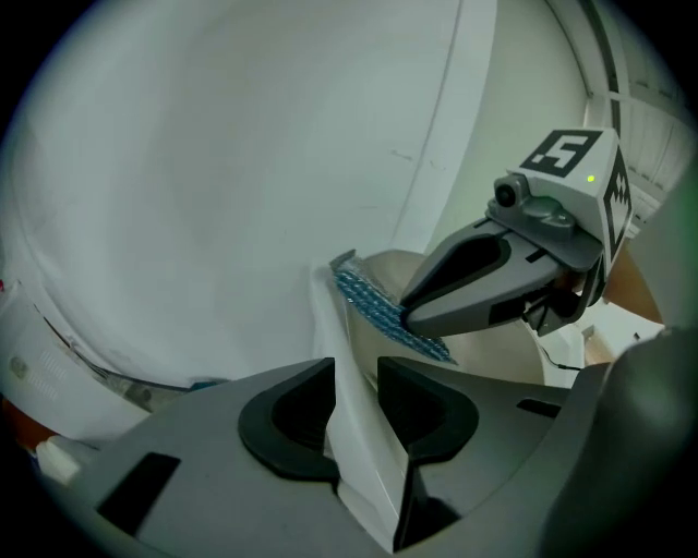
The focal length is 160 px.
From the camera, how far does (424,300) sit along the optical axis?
0.11m

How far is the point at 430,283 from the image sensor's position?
0.390 ft

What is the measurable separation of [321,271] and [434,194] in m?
0.26

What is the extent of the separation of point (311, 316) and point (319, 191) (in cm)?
27.7

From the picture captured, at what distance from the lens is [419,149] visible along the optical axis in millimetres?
219

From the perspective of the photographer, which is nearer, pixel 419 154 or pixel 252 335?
pixel 419 154

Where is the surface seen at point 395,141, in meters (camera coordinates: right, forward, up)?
(0.066, 0.205, 0.211)

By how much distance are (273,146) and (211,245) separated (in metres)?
0.19

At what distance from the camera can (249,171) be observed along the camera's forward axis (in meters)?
0.18

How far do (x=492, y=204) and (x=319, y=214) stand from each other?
0.748 feet

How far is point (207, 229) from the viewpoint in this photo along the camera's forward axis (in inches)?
8.19

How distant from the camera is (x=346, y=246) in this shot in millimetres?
299

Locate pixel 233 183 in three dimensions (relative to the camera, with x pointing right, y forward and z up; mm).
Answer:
(-167, 185, 135)

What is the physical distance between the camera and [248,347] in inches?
15.52

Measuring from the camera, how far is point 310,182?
21.8 cm

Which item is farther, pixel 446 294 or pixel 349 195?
pixel 349 195

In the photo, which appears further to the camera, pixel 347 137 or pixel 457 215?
pixel 457 215
